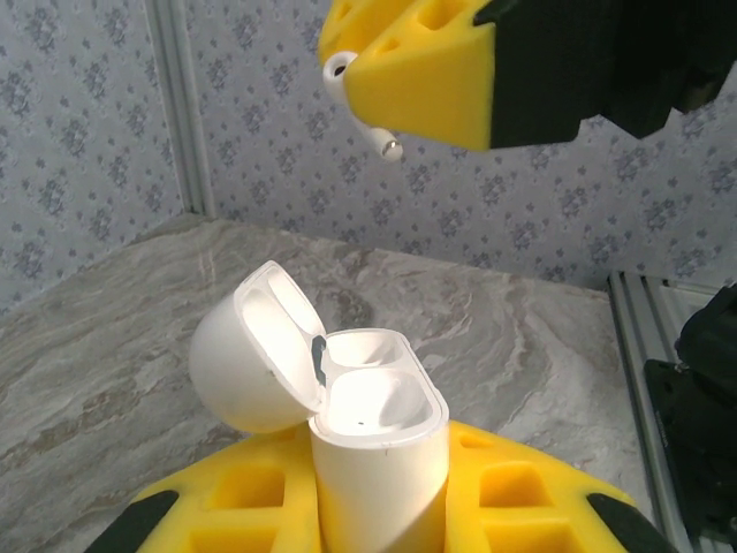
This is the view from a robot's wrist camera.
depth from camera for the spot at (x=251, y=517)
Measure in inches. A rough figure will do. roughly 2 in
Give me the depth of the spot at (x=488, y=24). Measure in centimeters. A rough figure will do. roughly 10 cm
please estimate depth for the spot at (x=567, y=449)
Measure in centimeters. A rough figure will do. roughly 40 cm
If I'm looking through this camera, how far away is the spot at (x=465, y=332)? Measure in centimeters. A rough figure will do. roughly 54 cm
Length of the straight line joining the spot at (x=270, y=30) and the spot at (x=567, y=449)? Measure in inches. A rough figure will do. roughly 27 in
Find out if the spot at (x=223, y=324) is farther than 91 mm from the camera no
